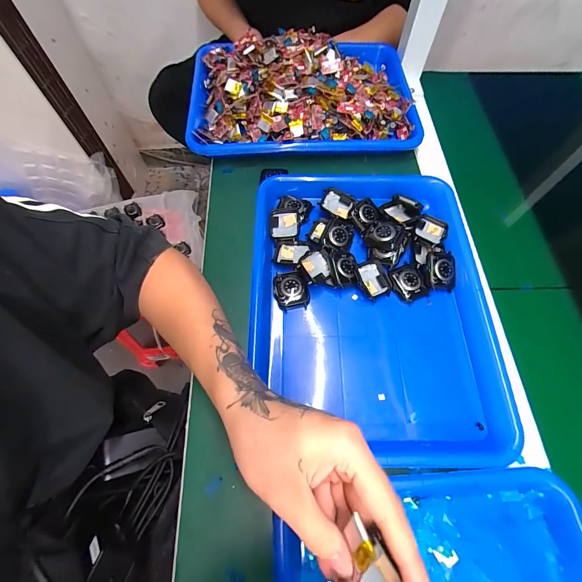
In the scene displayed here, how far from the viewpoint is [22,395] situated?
0.816ft

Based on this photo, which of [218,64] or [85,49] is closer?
[218,64]

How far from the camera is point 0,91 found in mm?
782

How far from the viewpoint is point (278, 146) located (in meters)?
0.42

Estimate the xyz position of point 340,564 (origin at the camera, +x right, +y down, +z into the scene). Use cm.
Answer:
(2.9, 16.2, 18.4)

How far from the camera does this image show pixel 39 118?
0.87m

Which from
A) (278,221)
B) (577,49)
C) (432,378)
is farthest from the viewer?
(577,49)

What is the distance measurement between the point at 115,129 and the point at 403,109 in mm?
1124

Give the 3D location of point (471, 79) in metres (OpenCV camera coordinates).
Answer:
(0.328, -0.385, 0.565)

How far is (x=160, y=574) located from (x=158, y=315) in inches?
11.58

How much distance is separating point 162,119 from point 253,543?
2.906 ft

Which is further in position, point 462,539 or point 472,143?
point 472,143

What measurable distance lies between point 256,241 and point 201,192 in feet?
3.72

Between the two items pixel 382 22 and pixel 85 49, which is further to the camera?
pixel 85 49

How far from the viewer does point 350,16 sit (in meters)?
0.75

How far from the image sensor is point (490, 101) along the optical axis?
60.6 centimetres

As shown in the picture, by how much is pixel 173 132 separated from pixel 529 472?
2.996ft

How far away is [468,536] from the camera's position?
26.2 centimetres

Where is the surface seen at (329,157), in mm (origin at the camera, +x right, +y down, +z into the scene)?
(56, -195, 454)

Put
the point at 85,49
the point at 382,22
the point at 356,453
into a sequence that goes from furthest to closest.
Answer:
the point at 85,49 > the point at 382,22 > the point at 356,453

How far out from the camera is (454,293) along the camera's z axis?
357mm

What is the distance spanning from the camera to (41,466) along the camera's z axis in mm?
273

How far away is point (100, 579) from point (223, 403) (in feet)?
0.76
